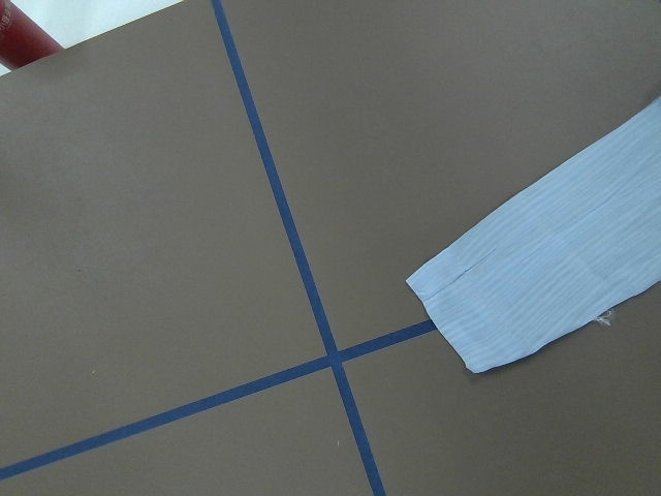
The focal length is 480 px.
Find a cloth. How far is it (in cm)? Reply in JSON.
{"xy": [570, 248], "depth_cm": 41.8}
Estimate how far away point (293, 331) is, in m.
0.435
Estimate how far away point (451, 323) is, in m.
0.419
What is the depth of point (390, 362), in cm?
42.1
